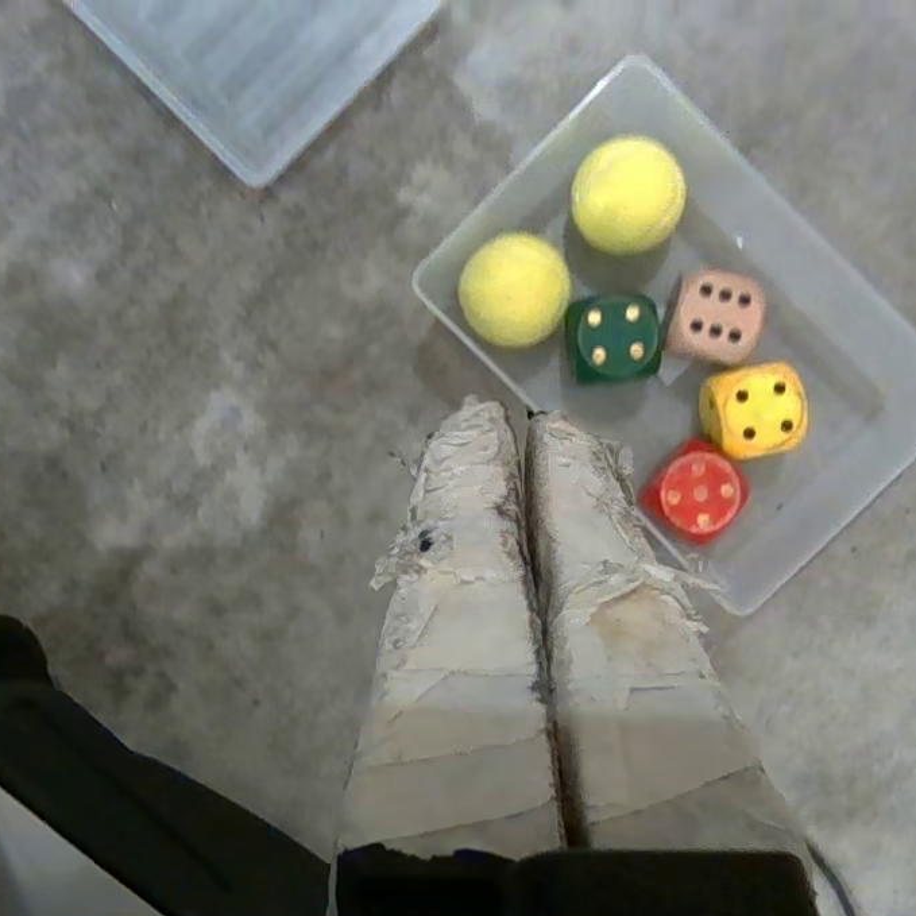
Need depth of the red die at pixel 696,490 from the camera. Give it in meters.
0.492

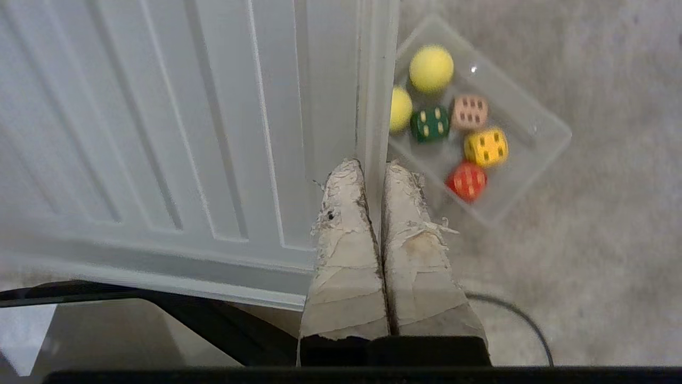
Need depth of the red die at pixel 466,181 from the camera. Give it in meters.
0.505

